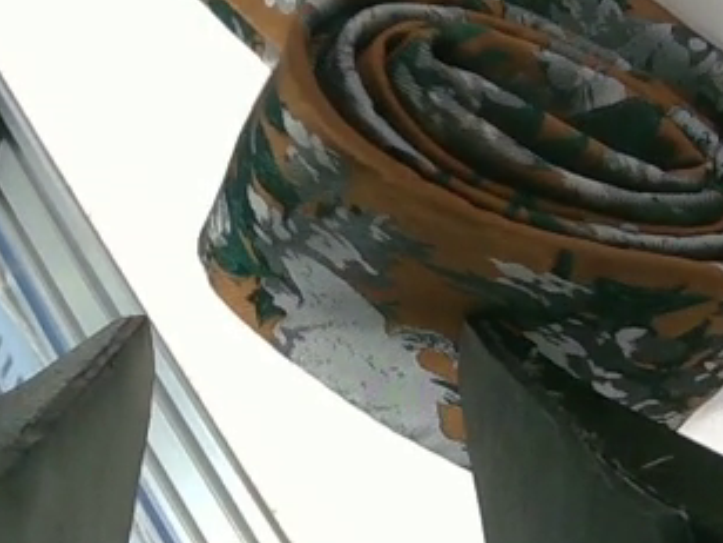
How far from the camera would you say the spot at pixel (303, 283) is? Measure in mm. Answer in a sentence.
The camera sees the spot at pixel (303, 283) at a depth of 161 mm.
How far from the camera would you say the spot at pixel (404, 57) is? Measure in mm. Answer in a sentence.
The camera sees the spot at pixel (404, 57) at a depth of 155 mm.
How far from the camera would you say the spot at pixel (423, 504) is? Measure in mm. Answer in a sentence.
The camera sees the spot at pixel (423, 504) at a depth of 268 mm.
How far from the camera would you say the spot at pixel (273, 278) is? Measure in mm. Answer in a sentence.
The camera sees the spot at pixel (273, 278) at a depth of 164 mm.
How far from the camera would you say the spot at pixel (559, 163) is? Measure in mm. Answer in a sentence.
The camera sees the spot at pixel (559, 163) at a depth of 155 mm.
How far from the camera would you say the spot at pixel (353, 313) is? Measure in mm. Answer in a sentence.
The camera sees the spot at pixel (353, 313) at a depth of 162 mm.
